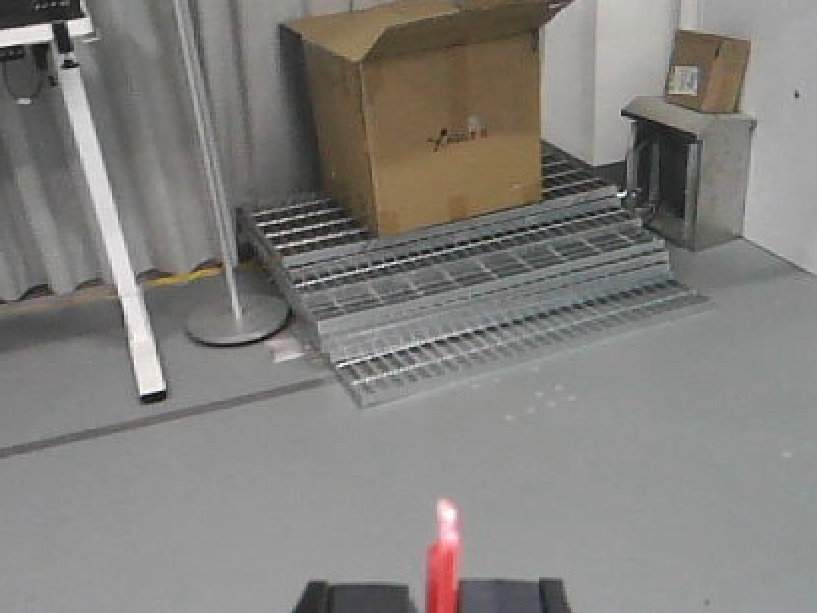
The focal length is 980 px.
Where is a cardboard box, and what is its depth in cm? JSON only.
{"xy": [422, 82], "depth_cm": 233.3}
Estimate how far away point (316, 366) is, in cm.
234.6
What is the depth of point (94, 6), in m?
2.48
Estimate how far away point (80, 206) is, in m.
2.68
